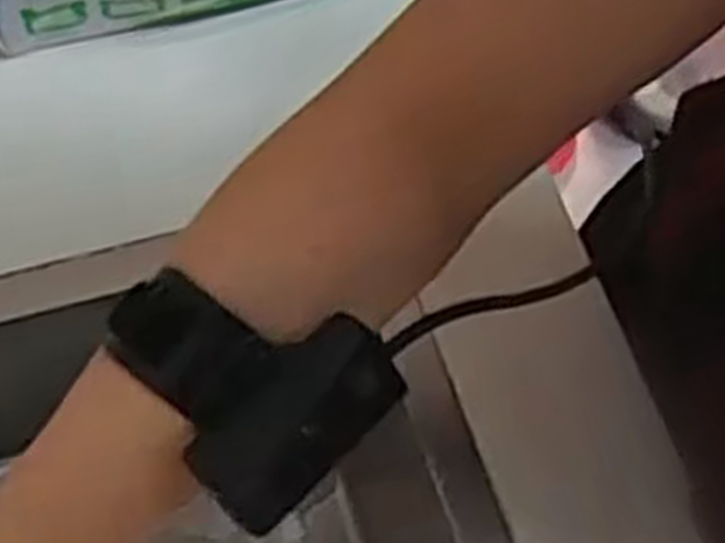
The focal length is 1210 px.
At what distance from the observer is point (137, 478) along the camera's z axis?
1.259 feet

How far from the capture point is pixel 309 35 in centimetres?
69.2

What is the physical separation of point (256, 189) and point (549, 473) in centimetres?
25.5

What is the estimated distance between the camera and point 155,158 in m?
0.684

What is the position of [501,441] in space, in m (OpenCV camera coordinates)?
(0.063, 0.079, 0.592)

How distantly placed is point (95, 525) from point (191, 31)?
0.364m

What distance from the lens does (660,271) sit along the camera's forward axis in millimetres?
539

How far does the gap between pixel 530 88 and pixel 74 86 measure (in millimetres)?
366

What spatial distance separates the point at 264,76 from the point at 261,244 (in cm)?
31.5

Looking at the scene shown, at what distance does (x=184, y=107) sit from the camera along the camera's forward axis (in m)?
0.685

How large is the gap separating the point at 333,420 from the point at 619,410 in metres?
0.257

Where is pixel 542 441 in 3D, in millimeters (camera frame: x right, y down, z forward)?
(82, 79, 593)

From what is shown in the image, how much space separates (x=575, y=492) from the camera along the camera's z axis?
591 millimetres

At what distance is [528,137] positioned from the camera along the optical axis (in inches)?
15.05

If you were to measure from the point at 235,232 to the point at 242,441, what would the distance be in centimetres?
7.1

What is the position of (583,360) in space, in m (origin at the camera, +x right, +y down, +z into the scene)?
(0.101, 0.041, 0.593)

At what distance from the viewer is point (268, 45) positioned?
68.7 cm

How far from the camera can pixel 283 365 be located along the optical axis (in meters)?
0.384
